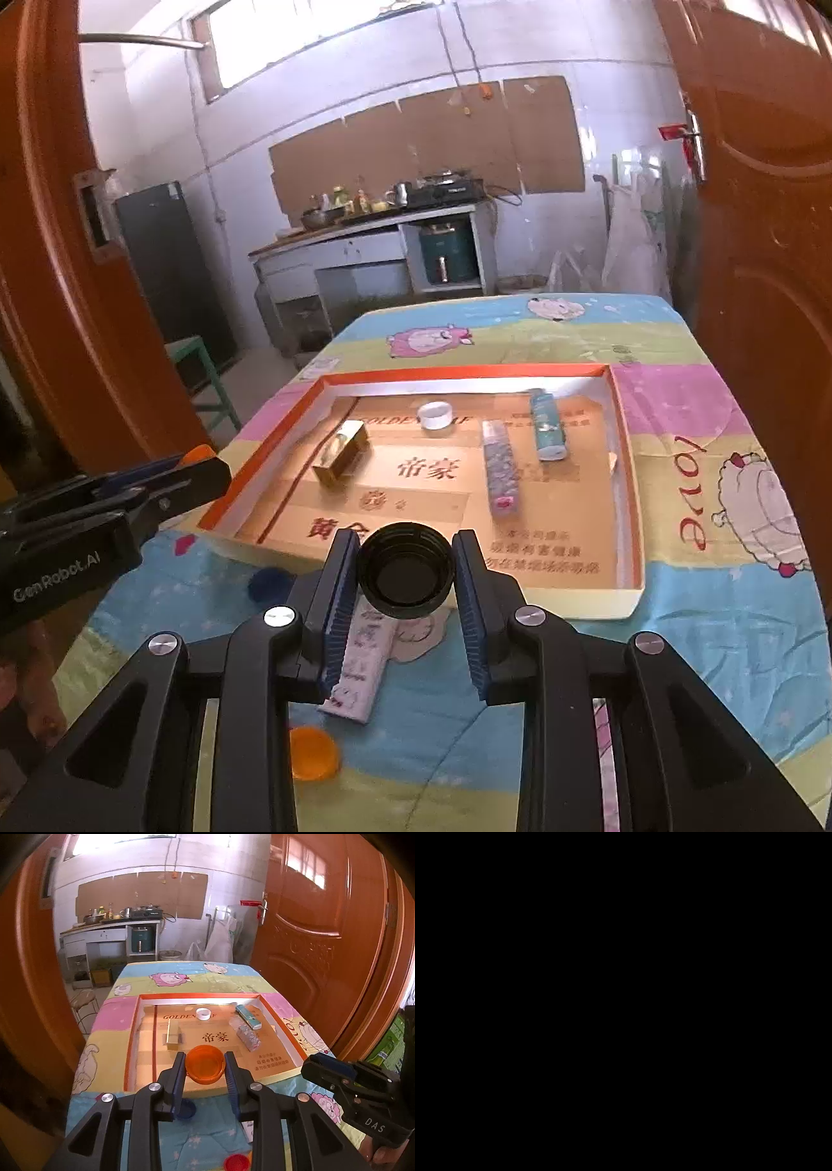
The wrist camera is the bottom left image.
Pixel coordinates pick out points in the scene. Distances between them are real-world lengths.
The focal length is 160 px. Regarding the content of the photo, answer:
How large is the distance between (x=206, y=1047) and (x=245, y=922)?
1.835 metres

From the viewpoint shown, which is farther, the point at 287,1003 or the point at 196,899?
the point at 196,899

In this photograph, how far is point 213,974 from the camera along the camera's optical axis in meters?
0.540

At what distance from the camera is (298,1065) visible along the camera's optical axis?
0.257 m

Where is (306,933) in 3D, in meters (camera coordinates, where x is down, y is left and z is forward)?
(-0.397, -0.481, 0.580)

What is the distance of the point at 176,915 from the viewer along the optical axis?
1719 mm

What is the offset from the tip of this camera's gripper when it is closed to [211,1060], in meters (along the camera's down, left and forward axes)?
(0.000, -0.004, -0.010)

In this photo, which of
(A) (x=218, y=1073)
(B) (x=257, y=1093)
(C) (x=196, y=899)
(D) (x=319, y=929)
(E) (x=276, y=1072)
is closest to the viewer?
(B) (x=257, y=1093)

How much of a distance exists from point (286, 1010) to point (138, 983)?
17.45 inches

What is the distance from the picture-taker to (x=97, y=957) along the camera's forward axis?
1521mm

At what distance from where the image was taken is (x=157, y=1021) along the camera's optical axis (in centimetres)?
31.0

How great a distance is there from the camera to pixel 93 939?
1.218 meters

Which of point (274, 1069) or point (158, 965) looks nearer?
point (274, 1069)

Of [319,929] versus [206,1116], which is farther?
[319,929]

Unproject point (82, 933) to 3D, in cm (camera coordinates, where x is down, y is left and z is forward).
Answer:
(-86.6, 131.0, 113.0)

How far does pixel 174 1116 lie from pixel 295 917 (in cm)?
92.4

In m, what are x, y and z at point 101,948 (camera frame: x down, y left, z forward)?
(-0.830, 1.302, 1.535)

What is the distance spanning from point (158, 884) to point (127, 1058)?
6.967 ft

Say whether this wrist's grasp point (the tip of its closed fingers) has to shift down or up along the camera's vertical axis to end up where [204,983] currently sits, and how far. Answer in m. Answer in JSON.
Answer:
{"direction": "up", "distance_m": 0.131}

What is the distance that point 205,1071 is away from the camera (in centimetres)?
11.6

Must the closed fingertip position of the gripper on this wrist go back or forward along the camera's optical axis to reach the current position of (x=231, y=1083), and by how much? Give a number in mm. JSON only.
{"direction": "back", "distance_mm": 41}

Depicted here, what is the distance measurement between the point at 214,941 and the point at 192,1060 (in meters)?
1.545

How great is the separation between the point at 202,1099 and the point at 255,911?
6.301 ft

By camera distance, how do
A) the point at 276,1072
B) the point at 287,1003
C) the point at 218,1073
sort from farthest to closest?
the point at 287,1003, the point at 276,1072, the point at 218,1073

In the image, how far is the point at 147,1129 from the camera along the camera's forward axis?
0.161 feet

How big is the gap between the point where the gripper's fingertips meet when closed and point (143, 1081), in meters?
0.134

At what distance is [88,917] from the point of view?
1134 millimetres
